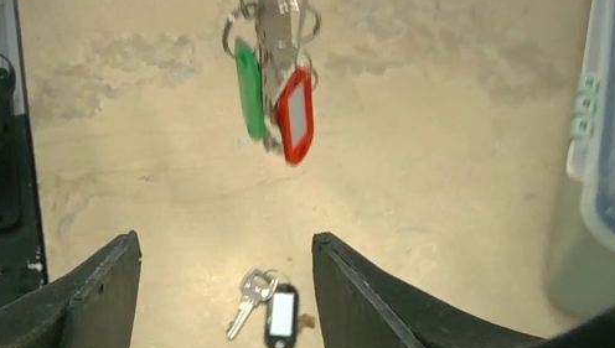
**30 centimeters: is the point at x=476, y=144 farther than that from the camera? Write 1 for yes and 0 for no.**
1

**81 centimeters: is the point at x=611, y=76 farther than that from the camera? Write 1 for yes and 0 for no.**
0

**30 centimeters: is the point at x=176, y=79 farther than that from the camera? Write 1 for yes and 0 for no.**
1

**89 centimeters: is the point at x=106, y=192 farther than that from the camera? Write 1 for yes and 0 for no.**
0

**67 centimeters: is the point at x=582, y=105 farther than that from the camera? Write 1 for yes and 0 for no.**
0

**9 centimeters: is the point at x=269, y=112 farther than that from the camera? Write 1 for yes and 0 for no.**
1

